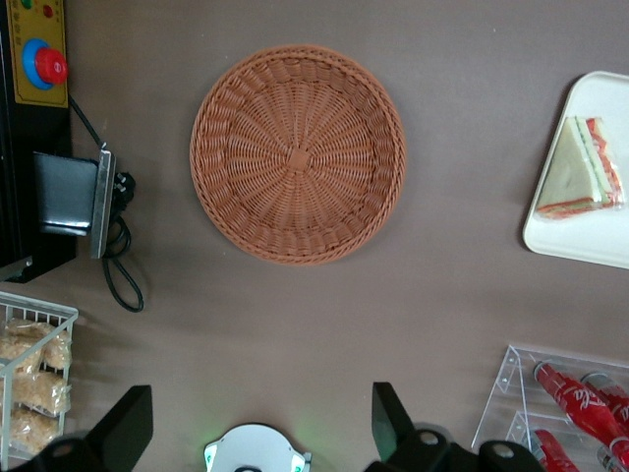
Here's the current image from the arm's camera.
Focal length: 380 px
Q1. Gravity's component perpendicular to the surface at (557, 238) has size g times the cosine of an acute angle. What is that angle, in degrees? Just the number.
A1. 1

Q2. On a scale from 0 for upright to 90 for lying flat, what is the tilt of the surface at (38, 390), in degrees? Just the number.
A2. 77

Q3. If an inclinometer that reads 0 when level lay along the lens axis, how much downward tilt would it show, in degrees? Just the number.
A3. 75

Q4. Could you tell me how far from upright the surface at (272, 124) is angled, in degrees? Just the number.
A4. 88

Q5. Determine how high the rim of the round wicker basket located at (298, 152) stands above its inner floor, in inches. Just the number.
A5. 1.7

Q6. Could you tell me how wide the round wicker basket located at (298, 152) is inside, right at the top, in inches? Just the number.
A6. 10.9

